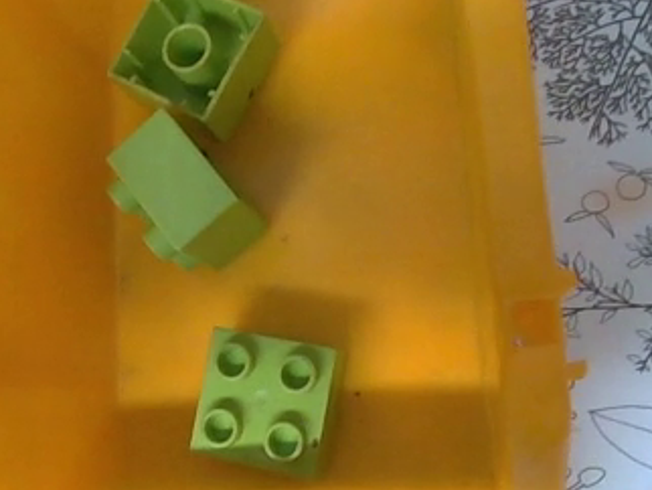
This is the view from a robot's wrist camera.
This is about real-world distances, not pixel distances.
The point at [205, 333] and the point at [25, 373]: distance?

~5.5 cm

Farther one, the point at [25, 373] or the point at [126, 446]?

the point at [126, 446]

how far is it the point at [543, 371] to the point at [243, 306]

~10.5 cm

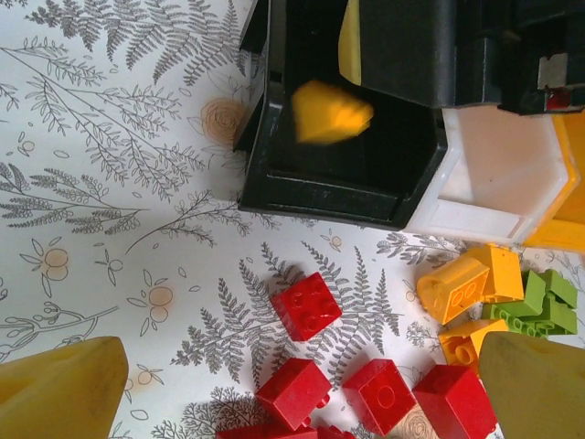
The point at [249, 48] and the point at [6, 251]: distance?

~20.9 cm

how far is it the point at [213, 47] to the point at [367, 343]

~24.7 cm

